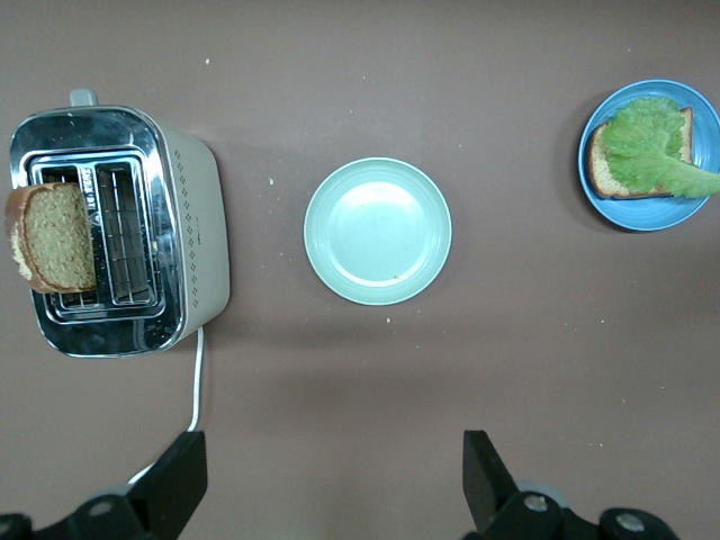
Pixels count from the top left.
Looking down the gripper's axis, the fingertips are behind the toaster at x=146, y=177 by 266 mm.
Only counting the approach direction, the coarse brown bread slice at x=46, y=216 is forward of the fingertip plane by 241 mm.
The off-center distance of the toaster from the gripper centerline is 199 mm to the left.
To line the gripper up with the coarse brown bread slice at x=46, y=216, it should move 281 mm to the left and 95 mm up.
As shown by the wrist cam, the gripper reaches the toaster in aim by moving up.
